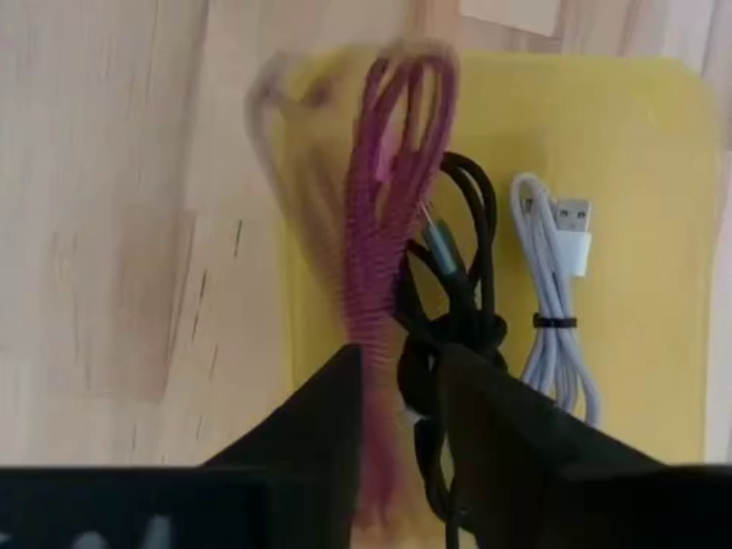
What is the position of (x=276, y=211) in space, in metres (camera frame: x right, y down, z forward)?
(-0.034, -0.024, 0.185)

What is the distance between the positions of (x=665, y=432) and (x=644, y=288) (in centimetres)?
6.9

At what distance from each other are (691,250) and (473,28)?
0.139m

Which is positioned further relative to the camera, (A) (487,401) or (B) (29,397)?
(B) (29,397)

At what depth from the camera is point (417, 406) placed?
0.169 metres

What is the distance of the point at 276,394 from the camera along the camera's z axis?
7.49 inches

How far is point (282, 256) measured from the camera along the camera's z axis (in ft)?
0.610

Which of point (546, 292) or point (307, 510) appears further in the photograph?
point (546, 292)

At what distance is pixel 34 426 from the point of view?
0.572ft

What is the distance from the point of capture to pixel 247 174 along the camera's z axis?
0.598 ft

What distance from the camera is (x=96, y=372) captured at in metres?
0.177

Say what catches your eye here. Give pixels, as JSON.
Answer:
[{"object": "black cable", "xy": [453, 290]}, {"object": "grey-silver cable", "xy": [552, 290]}, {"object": "dark red cable", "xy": [385, 229]}]

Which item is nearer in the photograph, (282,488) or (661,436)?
(282,488)

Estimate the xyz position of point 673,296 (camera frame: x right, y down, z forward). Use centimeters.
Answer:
(13.9, 1.0, 22.3)

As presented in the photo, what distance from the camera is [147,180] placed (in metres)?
0.175

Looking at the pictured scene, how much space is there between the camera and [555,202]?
0.192m

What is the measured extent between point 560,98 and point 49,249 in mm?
206

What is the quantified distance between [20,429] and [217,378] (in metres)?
0.071
